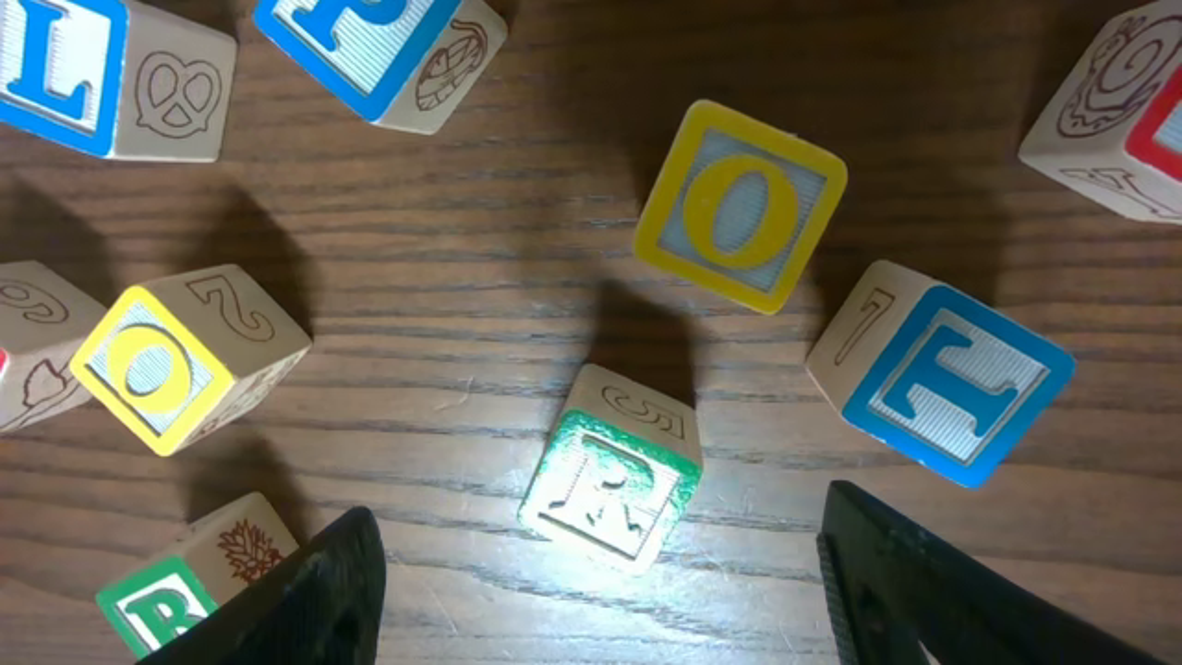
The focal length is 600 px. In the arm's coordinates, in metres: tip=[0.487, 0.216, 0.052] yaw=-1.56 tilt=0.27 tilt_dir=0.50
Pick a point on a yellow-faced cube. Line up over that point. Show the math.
Yellow-faced cube: pixel (748, 187)
Where the gripper would land: (601, 478)
Error right in the picture ≈ 0.025 m
Error up in the picture ≈ 0.057 m
Picture right, in the arm's axes = (cos(yaw), sin(yaw)) = (cos(-1.56), sin(-1.56)) = (0.011, -1.000)
Picture up, in the arm's axes = (-sin(yaw), cos(yaw)) = (1.000, 0.011)
Move = error right × picture right + error up × picture up = 0.025 × (0.011, -1.000) + 0.057 × (1.000, 0.011) = (0.057, -0.024) m
Target = tip + move = (0.487, 0.216) + (0.057, -0.024) = (0.544, 0.192) m
Distance to move = √(0.057² + (-0.024)²) = 0.062 m
Lined up to begin with (within 0.02 m)? 0.062 ≥ 0.02, so no
